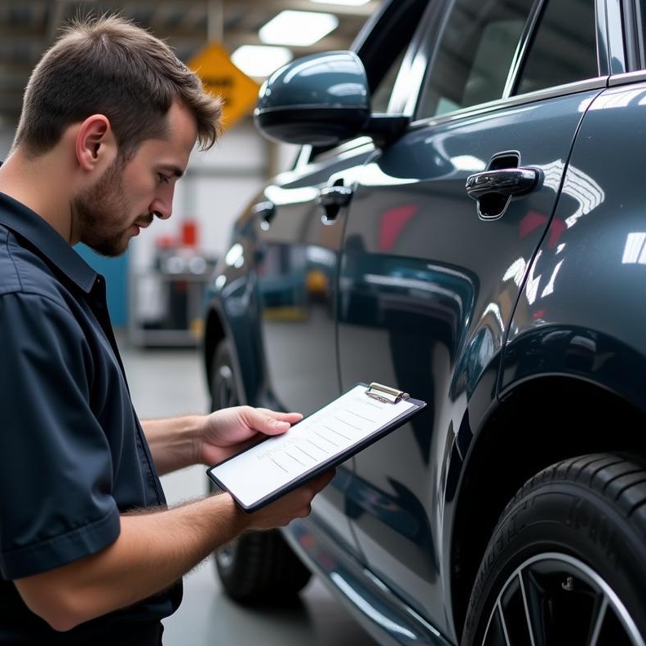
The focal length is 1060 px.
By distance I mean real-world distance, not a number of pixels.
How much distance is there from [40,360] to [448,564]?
0.71 meters

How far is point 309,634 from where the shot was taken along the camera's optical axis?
3.01 m

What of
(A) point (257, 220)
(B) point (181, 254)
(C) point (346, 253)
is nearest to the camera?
(C) point (346, 253)

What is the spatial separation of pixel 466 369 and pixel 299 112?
825 millimetres

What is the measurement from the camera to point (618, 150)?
4.07ft

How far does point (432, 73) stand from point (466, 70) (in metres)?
0.10

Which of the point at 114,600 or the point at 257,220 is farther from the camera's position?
the point at 257,220

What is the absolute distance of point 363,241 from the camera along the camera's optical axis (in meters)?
2.06

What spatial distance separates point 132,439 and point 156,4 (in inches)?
485

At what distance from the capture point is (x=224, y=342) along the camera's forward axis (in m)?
3.25

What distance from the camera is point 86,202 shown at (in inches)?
55.6

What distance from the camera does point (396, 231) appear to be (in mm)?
1887

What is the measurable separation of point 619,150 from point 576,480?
39cm

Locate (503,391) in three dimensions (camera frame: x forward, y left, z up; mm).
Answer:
(1371, -235, -89)

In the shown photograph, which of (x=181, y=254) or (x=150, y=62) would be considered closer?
(x=150, y=62)

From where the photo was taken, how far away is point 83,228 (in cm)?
145

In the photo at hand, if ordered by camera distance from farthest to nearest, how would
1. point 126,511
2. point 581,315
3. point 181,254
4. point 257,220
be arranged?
point 181,254 > point 257,220 > point 126,511 > point 581,315

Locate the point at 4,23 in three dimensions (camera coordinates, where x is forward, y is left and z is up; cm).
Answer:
(1434, 431, 405)

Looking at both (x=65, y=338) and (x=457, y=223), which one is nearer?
(x=65, y=338)

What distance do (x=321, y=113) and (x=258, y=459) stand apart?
81 cm

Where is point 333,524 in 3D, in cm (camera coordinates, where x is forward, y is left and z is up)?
(232, -2, -44)

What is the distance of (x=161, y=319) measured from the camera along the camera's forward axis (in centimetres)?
1379

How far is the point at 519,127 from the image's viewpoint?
1.54m
